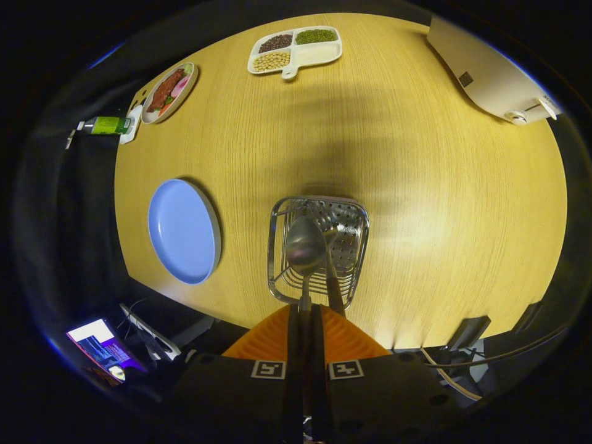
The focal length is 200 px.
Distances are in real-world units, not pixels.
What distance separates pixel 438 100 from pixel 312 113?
6.98 inches

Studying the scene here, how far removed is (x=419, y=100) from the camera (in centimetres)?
17.6

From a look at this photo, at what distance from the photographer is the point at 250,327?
33.6cm

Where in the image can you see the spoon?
(305, 250)

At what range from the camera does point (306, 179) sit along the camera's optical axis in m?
0.25

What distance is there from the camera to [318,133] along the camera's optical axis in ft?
0.77

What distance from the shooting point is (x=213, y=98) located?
289 mm

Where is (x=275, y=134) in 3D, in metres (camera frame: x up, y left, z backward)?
(0.139, 0.030, -0.255)

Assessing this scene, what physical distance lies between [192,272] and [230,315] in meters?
0.12

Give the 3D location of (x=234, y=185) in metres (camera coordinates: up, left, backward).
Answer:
(0.062, 0.092, -0.290)

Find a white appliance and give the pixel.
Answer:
(487, 71)

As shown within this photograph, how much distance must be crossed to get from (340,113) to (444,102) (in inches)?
5.94

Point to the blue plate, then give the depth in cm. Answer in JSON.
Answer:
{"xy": [182, 231], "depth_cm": 34.4}

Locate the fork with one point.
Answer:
[333, 281]

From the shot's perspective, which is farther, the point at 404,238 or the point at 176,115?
the point at 176,115

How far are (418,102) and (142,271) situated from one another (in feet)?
2.59

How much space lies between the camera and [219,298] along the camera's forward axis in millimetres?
350

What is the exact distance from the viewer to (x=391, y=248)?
0.22m

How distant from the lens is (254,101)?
259 millimetres

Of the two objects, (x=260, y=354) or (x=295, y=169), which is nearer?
(x=260, y=354)

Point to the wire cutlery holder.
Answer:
(357, 217)

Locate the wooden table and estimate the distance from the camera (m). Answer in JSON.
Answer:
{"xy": [450, 209], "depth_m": 0.188}
